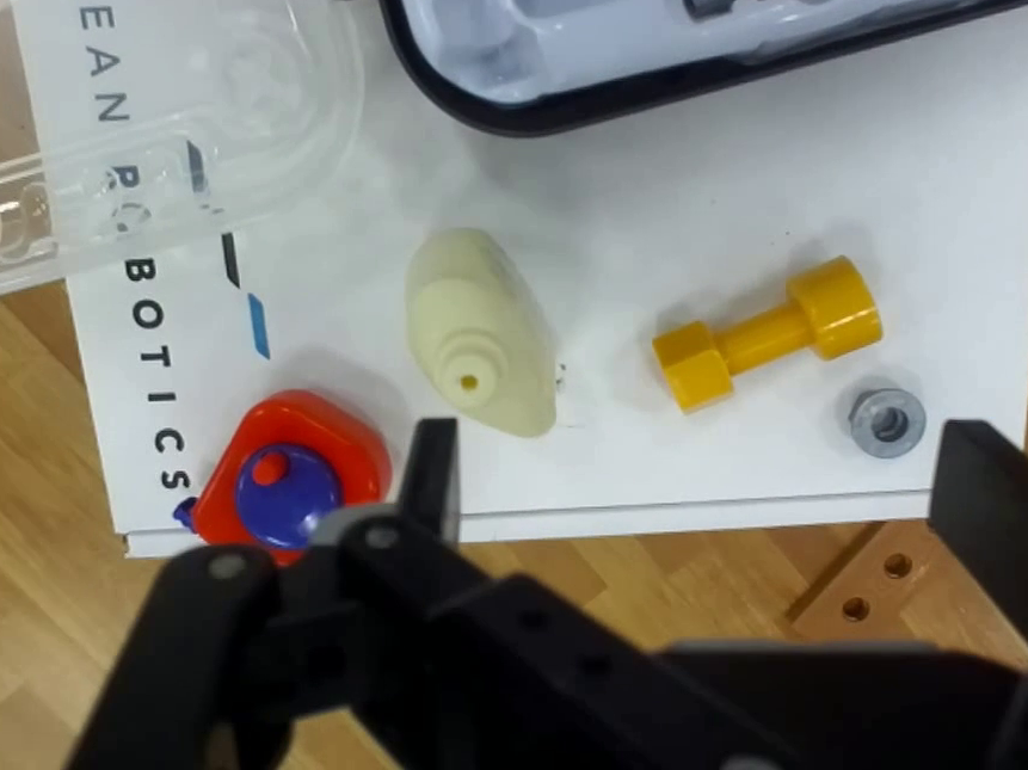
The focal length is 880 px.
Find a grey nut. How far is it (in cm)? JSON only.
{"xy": [890, 410], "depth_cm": 30.0}
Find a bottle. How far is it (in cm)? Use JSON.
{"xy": [481, 347], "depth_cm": 20.6}
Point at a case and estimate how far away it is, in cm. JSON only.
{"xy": [545, 31], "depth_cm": 21.9}
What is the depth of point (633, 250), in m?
0.29
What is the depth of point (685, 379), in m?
0.27
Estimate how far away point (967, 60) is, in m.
0.27
